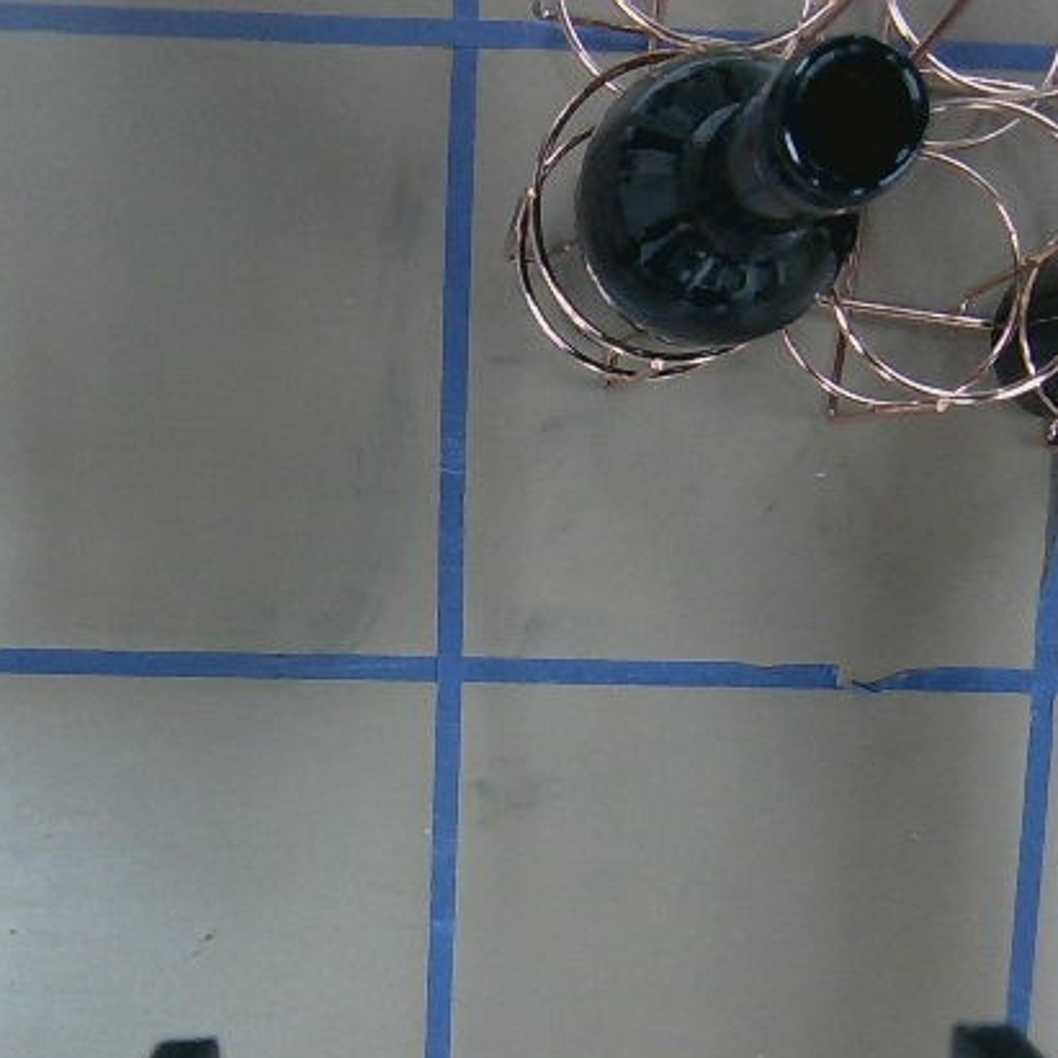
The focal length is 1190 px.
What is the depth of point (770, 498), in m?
0.462
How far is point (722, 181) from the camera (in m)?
0.249
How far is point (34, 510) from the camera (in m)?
0.452
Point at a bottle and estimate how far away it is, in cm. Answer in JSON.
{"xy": [727, 173], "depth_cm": 24.5}
